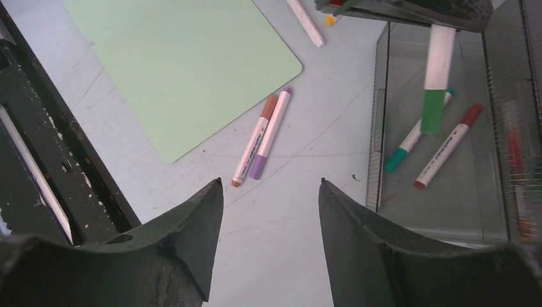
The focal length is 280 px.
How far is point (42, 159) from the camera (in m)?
0.367
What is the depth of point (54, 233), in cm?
35.0
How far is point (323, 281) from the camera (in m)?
0.326
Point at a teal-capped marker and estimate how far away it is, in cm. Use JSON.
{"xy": [413, 137], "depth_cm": 32.3}
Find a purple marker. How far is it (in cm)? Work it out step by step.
Pixel: (260, 159)
Edges: (253, 178), (287, 87)
Size in pixels = sqrt((287 - 253)^2 + (178 - 87)^2) = 97 px
Physical size: about 12.5 cm
Depth = focal length * physical size / size in pixels = 280 * 12.5 / 97 = 36.1 cm
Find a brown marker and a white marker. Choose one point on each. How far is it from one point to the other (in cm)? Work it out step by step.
Brown marker: at (256, 137), depth: about 34.3 cm
White marker: at (459, 131), depth: about 31.9 cm
Gap across the image: about 23.8 cm
Depth gap = 34.3 - 31.9 = 2.4 cm
Distance = sqrt(gap across the image^2 + depth gap^2) = sqrt(23.8^2 + 2.4^2) = 23.9 cm
